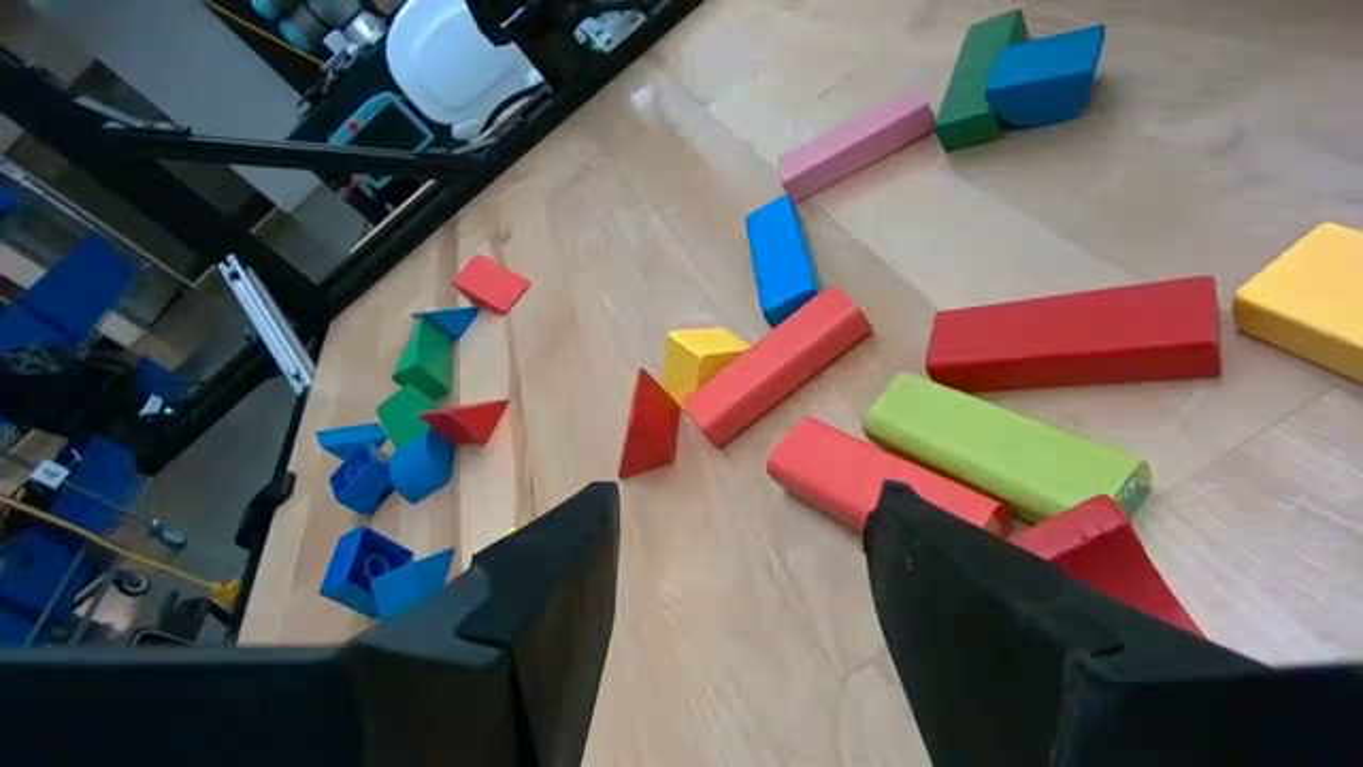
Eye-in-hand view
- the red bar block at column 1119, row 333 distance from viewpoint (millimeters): 193
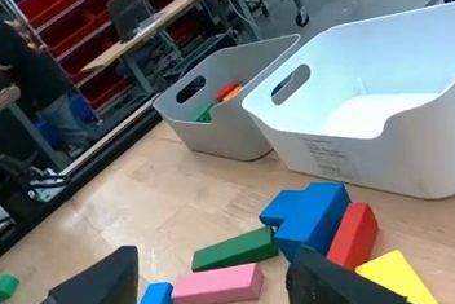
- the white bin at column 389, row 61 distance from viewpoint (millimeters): 392
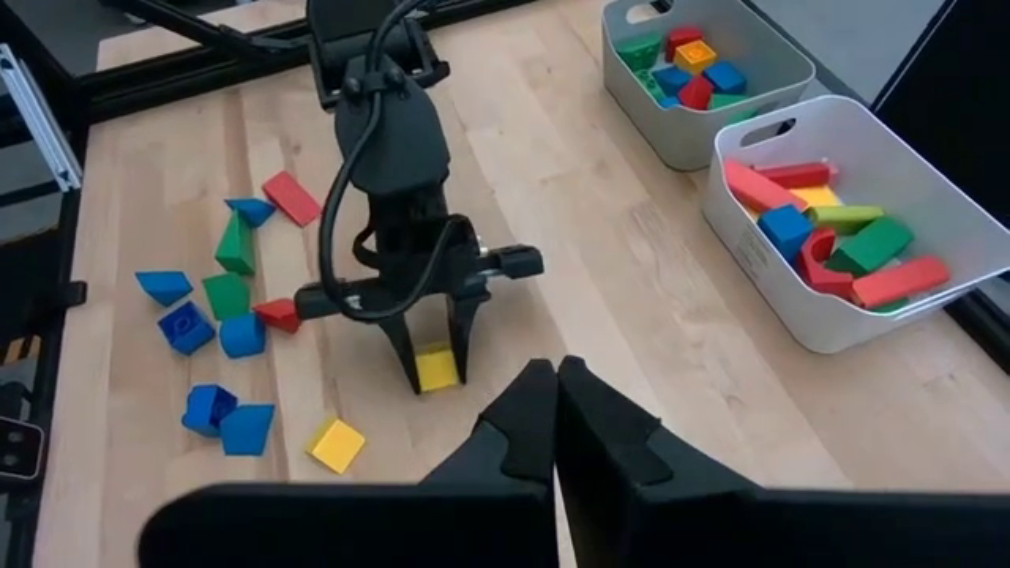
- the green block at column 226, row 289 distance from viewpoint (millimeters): 451
